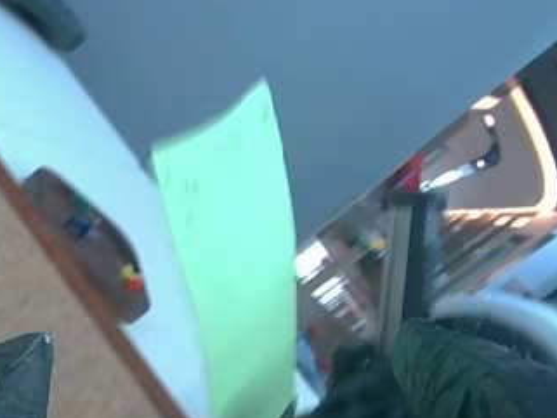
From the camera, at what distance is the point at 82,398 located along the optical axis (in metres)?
0.251

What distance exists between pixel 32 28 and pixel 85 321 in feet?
1.703

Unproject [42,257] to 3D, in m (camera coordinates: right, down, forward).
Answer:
(-0.111, 0.022, 0.309)

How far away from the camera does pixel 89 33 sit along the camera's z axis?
2.731ft

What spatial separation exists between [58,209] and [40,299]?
10.2cm

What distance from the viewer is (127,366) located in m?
0.307

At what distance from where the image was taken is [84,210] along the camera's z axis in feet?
1.339

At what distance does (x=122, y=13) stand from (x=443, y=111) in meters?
0.417

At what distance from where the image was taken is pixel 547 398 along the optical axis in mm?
76

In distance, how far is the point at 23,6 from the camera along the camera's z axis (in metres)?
0.693

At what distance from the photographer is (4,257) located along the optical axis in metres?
0.276

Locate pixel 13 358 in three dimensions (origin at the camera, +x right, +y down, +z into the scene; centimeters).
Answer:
(-3.3, 1.9, 8.0)

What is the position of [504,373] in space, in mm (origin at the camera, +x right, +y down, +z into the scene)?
(26, 19, 82)

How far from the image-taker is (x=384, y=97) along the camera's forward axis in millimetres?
898

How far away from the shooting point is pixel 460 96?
918 mm
